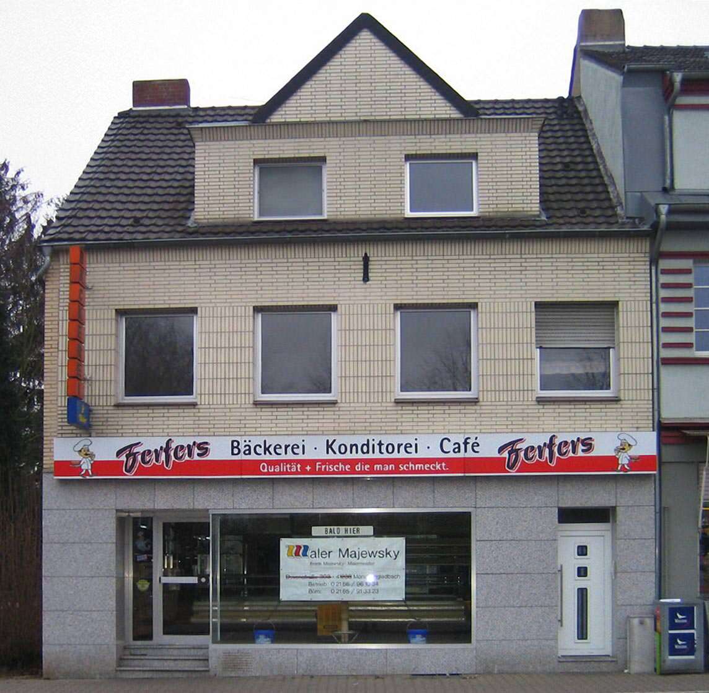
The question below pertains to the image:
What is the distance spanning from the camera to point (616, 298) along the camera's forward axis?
1498 cm

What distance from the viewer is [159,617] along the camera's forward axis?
15.6 metres

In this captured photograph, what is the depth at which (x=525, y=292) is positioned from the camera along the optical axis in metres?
15.1

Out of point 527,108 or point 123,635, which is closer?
point 123,635

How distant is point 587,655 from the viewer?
14828mm

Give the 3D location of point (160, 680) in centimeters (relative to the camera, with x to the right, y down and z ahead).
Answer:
(-272, 469, 1480)

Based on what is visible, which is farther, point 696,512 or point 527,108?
point 527,108

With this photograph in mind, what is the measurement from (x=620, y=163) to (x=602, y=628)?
22.3 feet

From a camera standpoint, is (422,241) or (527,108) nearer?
(422,241)

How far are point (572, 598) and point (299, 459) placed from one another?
4356 mm

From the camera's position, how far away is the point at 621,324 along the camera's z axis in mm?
14953

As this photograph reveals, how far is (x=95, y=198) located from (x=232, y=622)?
677cm

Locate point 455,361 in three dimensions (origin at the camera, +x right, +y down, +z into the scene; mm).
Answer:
(1462, 210, 15188)

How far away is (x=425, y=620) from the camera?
15.0 meters

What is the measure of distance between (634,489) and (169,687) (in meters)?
6.96

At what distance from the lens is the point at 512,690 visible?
539 inches

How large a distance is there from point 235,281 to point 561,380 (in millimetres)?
4931

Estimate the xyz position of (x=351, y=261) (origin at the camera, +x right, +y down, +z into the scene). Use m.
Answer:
(-0.04, -1.23, 15.23)

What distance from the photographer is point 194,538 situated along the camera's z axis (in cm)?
1563

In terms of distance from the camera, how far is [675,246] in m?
15.1

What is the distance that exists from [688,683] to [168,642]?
735 centimetres
